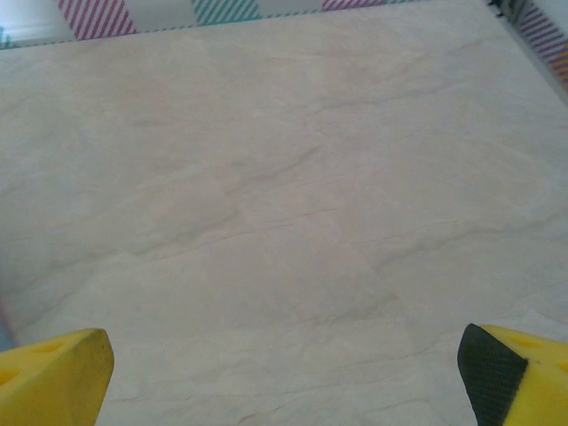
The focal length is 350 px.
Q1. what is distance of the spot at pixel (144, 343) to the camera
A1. About 23.5 cm.

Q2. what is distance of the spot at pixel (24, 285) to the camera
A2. About 26.8 cm.

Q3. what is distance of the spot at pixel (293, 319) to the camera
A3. About 23.7 cm.

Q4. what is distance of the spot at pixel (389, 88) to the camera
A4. About 36.3 cm.

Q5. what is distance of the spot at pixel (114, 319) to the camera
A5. About 24.7 cm.

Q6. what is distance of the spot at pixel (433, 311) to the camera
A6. About 23.2 cm.

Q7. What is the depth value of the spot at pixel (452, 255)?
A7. About 25.4 cm.

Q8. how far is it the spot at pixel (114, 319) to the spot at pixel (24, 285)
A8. About 8.5 cm.

